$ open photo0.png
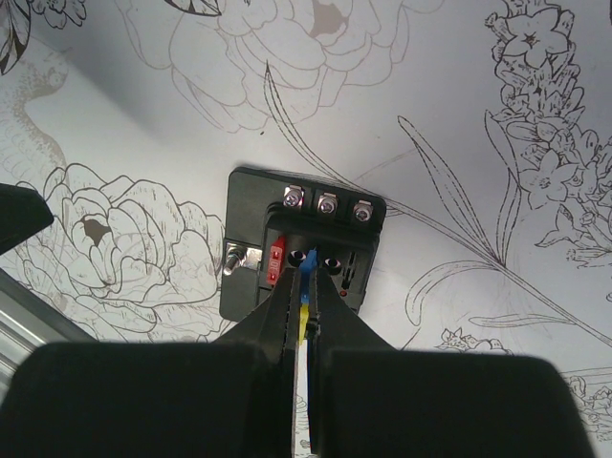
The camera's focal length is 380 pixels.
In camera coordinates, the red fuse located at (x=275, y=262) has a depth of 16.0 cm.
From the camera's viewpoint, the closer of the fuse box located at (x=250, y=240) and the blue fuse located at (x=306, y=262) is the blue fuse.
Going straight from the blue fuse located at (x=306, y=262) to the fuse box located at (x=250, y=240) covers 3.9 cm.
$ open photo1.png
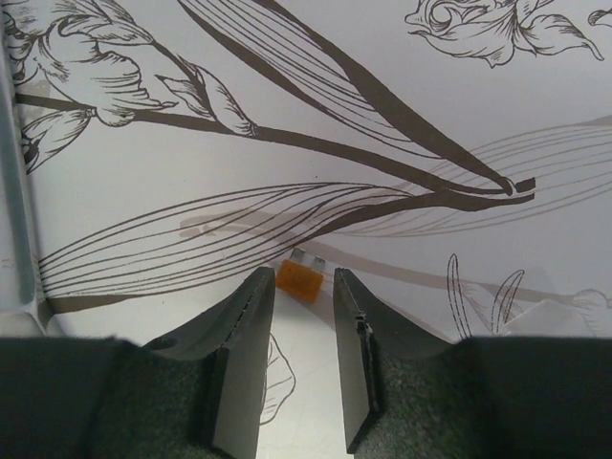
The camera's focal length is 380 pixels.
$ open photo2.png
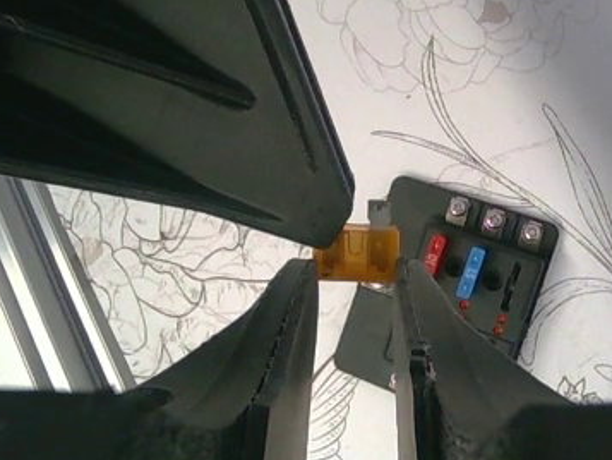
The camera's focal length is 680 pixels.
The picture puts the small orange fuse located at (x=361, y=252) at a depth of 14.4 cm.
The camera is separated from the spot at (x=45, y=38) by 10.3 cm.
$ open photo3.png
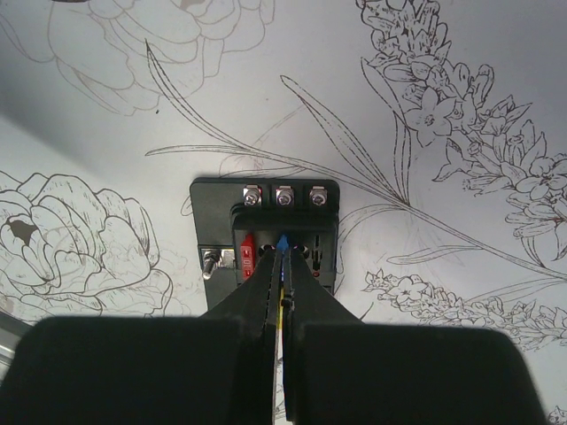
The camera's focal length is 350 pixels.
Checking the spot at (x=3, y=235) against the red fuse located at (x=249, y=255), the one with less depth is the red fuse located at (x=249, y=255).
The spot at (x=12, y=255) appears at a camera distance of 19.7 cm.
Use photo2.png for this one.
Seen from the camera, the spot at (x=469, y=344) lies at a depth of 9.5 cm.
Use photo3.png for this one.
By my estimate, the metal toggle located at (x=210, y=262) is 17.9 cm from the camera.
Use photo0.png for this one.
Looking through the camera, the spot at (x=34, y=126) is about 17.6 cm away.
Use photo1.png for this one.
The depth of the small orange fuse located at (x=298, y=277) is 15.9 cm.
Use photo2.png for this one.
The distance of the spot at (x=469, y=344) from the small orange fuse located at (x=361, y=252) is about 5.2 cm.
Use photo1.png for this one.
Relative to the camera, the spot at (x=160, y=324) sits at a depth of 16.0 cm.
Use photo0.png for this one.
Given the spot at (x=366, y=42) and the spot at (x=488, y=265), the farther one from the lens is the spot at (x=488, y=265).
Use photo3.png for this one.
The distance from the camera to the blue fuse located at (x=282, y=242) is 15.3 cm.
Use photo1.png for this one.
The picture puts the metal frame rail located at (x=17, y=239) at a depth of 15.1 cm.
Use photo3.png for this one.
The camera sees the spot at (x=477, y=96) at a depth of 14.1 cm.
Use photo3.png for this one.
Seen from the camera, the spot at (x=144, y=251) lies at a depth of 19.0 cm.
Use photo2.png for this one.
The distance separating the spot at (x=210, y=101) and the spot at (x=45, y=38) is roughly 2.9 cm.
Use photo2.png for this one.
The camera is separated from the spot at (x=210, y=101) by 12.0 cm.
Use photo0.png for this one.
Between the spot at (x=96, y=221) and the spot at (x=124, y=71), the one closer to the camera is the spot at (x=124, y=71).
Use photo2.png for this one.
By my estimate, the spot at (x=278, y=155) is 12.8 cm from the camera.
